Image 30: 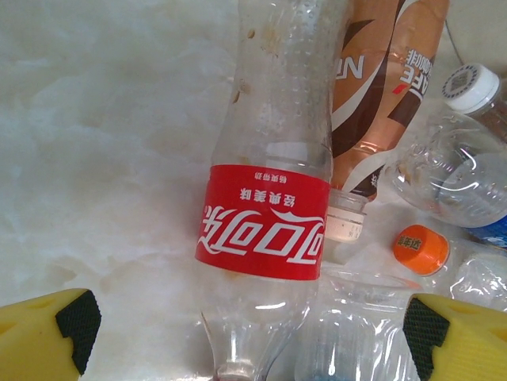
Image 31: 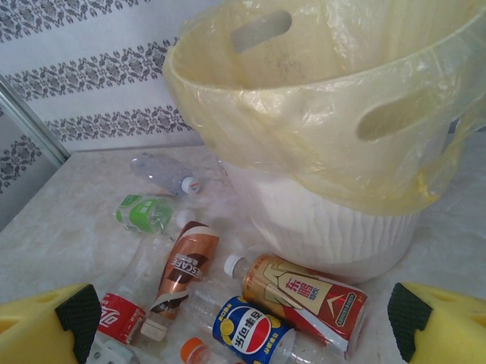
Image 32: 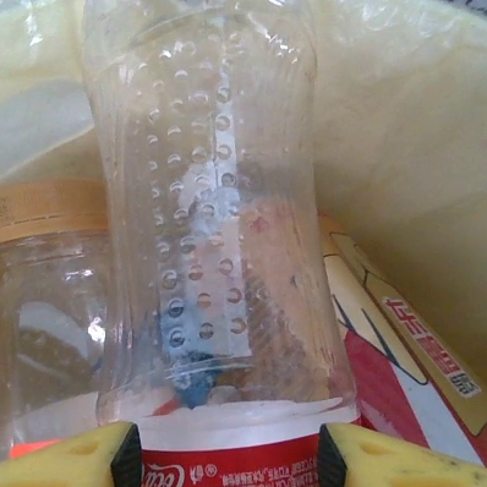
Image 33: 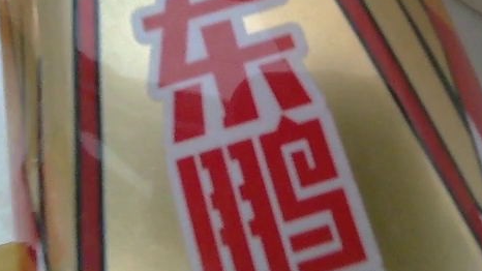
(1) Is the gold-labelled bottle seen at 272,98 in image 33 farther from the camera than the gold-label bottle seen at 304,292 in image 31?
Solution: no
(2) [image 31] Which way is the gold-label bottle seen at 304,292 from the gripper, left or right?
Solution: right
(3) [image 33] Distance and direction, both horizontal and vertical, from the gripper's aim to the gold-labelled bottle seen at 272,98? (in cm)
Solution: left: 0.3 cm / up: 5.5 cm
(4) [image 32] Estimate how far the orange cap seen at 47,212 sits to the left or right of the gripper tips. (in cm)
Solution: left: 5.7 cm
